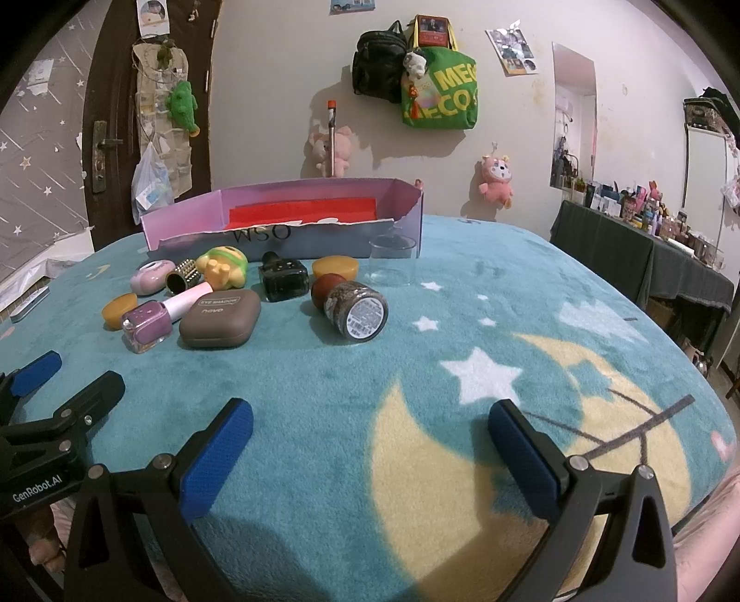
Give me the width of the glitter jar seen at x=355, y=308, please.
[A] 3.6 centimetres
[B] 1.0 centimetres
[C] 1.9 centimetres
[A] 3.6 centimetres
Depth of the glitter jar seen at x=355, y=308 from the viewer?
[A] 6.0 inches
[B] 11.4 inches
[A] 6.0 inches
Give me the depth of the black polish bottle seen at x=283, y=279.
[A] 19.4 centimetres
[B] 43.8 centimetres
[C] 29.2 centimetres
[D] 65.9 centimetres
[A] 19.4 centimetres
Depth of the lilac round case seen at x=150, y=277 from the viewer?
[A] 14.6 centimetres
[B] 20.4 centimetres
[B] 20.4 centimetres
